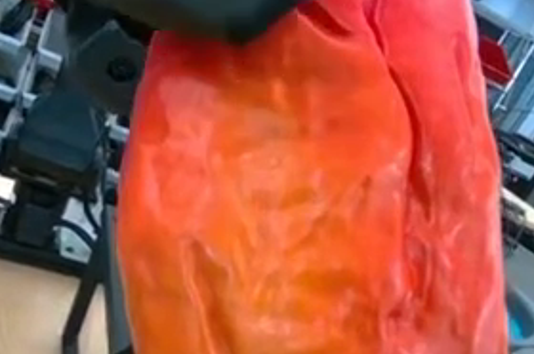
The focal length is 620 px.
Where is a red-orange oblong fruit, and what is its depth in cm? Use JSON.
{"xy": [309, 252], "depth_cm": 7.2}
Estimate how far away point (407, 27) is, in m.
0.077
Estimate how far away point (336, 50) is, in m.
0.075
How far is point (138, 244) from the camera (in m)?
0.077
